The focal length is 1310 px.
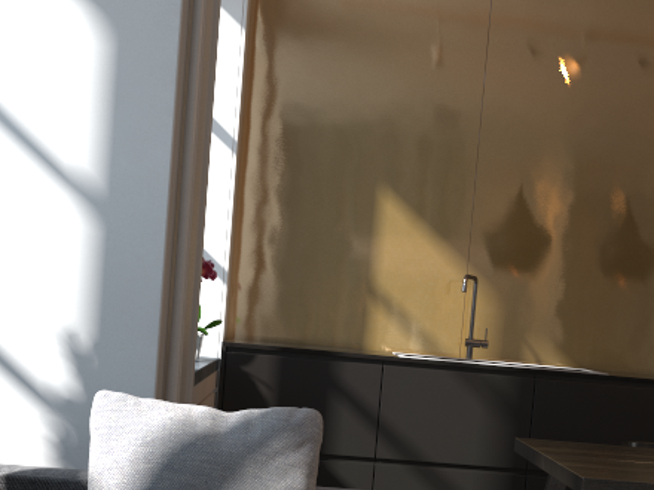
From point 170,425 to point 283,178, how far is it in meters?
3.42

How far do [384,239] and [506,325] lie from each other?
0.68 m

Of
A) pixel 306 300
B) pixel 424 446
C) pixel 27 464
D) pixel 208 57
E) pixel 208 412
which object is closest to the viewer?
pixel 208 412

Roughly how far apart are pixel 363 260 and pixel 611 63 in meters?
1.46

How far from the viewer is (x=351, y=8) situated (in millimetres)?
6099

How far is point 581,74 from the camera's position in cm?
610

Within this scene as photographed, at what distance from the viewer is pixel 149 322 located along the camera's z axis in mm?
3178

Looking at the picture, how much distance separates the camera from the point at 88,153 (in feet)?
10.5

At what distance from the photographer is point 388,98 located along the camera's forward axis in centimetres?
608

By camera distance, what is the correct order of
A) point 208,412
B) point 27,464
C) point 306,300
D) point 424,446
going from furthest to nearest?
point 306,300 → point 424,446 → point 27,464 → point 208,412

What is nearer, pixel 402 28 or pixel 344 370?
pixel 344 370

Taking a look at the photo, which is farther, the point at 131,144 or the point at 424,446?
the point at 424,446

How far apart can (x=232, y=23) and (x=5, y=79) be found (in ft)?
8.16

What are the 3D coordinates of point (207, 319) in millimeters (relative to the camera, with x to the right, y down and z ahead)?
(-491, 314, 5543)

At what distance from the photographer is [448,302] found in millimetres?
6039

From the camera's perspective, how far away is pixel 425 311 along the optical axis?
19.8 ft

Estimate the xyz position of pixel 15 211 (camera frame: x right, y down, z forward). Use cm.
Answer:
(-71, -7, 319)

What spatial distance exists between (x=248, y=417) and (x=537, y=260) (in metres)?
3.51

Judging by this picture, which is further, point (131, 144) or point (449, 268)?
point (449, 268)

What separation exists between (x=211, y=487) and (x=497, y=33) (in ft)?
12.8

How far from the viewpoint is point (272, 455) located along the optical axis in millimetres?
2683

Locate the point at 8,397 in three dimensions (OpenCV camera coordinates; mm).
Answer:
(-742, 360, 3164)

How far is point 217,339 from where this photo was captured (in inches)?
218
